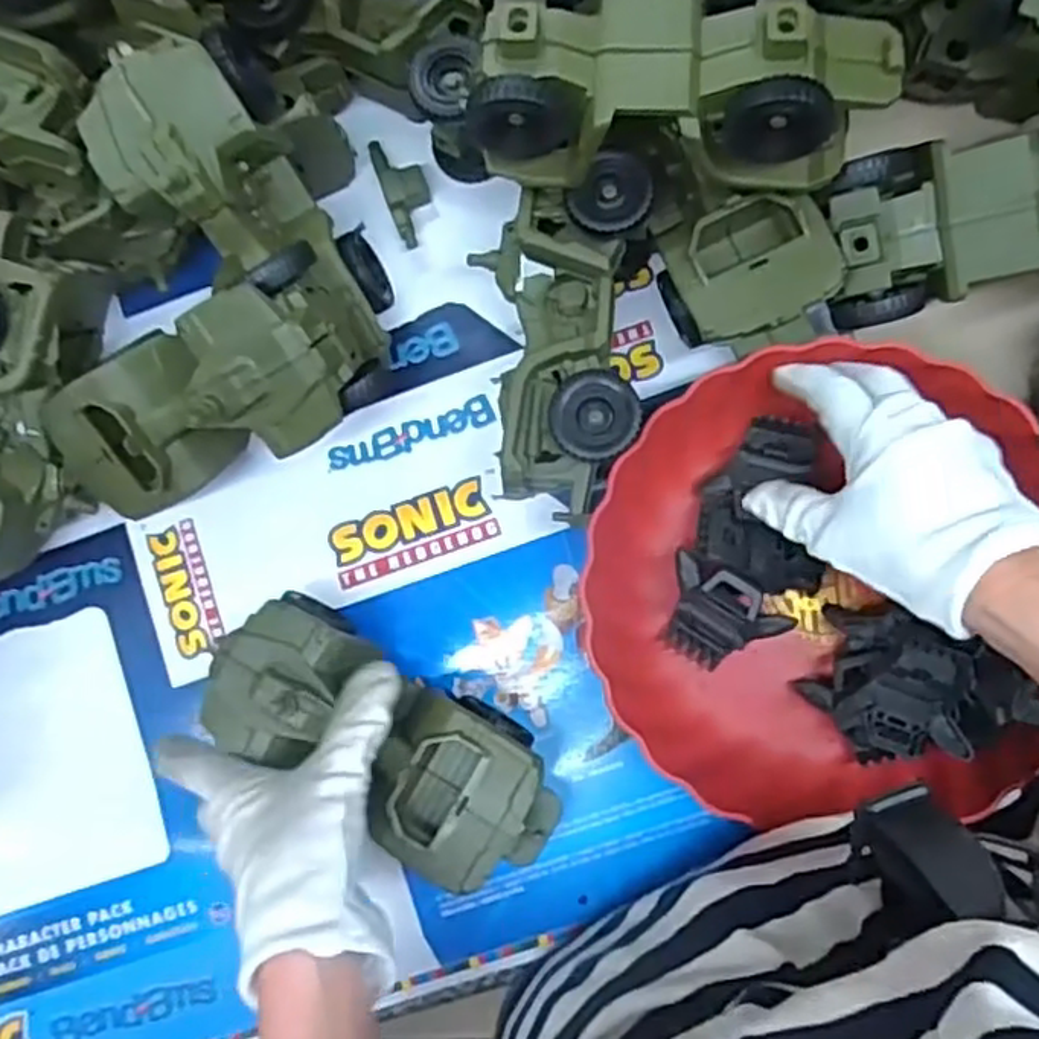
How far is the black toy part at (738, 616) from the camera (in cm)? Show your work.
Edge pixels: (677, 557), (795, 626)
True size ~ 7.1 cm
Apparent size = sqrt((795 - 677)**2 + (626 - 557)**2) = 137 px
Focal length ~ 920 px
Distance from the camera = focal length * true size / apparent size = 920 * 7.1 / 137 = 47.7 cm
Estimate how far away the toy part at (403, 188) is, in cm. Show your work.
Edge pixels: (375, 140), (415, 248)
True size ~ 6.7 cm
Apparent size = sqrt((415 - 375)**2 + (248 - 140)**2) = 115 px
Distance from the camera = focal length * true size / apparent size = 920 * 6.7 / 115 = 53.6 cm
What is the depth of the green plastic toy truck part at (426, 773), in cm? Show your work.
Edge pixels: (220, 641), (543, 849)
True size ~ 19.7 cm
Apparent size = sqrt((543 - 220)**2 + (849 - 641)**2) = 384 px
Distance from the camera = focal length * true size / apparent size = 920 * 19.7 / 384 = 47.2 cm
